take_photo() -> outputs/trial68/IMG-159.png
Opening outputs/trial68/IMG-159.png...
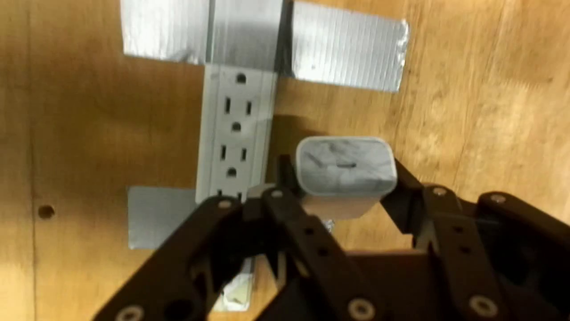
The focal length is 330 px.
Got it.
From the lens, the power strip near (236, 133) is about 20.3 centimeters away.
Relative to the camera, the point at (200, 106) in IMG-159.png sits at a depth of 22.2 centimeters.
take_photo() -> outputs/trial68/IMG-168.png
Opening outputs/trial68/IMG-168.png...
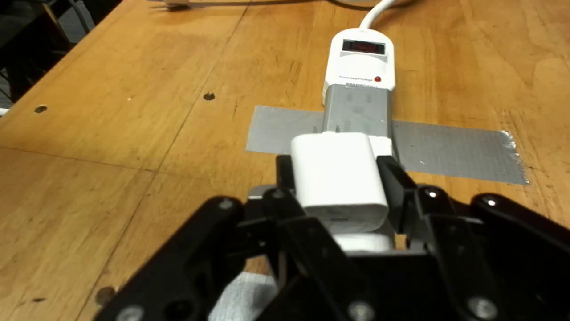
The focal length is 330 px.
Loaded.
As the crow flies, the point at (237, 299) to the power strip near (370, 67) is 18.2 centimeters.
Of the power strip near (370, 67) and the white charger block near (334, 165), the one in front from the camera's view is the white charger block.
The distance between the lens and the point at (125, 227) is 19.4 centimeters.
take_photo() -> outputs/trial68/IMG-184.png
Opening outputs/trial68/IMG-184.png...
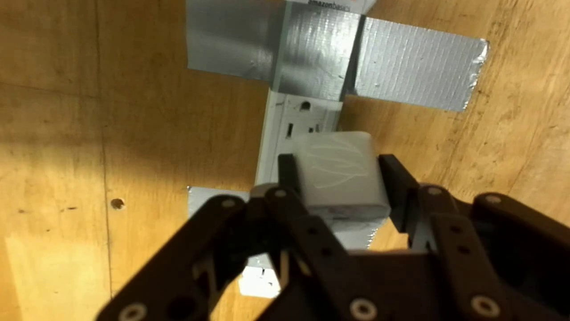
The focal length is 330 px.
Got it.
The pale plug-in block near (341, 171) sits 15.6 centimeters from the camera.
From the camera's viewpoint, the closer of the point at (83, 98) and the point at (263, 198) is the point at (263, 198).
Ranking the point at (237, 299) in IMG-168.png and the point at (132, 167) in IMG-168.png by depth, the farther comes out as the point at (132, 167) in IMG-168.png.
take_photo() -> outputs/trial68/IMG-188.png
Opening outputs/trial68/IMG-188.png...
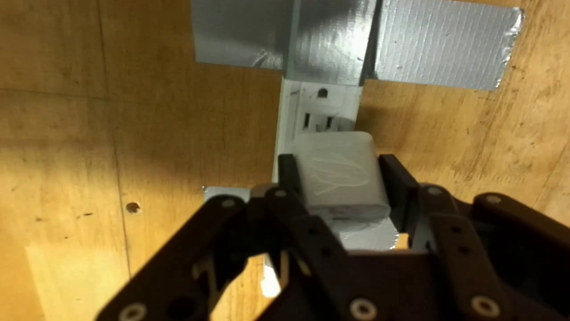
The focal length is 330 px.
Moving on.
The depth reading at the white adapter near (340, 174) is 15.5 centimeters.
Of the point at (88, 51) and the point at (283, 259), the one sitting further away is the point at (88, 51).
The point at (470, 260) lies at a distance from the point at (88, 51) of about 21.4 centimeters.
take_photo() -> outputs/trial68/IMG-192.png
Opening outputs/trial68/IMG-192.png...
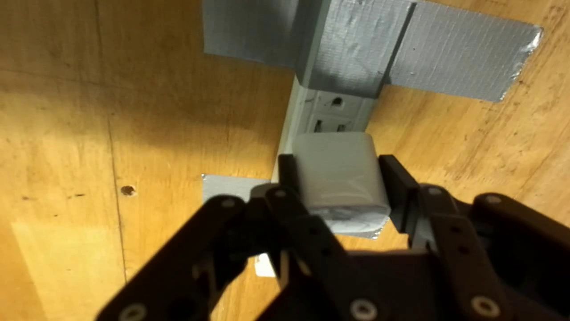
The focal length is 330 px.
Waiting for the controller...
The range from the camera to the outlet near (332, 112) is 17.7 centimeters.
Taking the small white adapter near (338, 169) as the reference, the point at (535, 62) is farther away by 4.0 centimeters.
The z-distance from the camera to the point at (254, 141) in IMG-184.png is 22.9 centimeters.
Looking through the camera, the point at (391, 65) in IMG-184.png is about 21.1 centimeters away.
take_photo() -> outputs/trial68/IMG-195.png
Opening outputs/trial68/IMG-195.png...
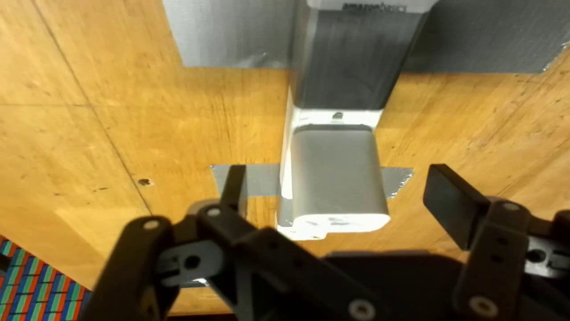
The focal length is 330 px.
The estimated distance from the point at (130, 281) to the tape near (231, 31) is 11.1 centimeters.
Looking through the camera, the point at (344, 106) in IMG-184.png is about 22.2 centimeters away.
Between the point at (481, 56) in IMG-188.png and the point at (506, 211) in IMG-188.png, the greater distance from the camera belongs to the point at (481, 56) in IMG-188.png.
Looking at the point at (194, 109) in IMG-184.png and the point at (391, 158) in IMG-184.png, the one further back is the point at (194, 109) in IMG-184.png.
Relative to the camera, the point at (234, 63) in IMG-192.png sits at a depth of 18.5 centimeters.
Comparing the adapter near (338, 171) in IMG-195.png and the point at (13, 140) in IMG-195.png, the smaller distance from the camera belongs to the adapter near (338, 171) in IMG-195.png.
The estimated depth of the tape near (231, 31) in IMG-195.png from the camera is 14.6 centimeters.
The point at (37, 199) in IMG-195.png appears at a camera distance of 25.4 centimeters.
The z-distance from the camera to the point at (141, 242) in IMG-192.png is 26.5 centimeters.
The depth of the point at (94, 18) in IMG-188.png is 18.3 centimeters.
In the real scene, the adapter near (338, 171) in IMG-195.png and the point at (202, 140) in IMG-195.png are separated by 9.5 centimeters, point to point.
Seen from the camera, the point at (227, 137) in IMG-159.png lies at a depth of 20.2 centimeters.
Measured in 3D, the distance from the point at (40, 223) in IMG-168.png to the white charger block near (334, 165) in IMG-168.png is 17.8 centimeters.
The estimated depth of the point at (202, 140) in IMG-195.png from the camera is 20.7 centimeters.
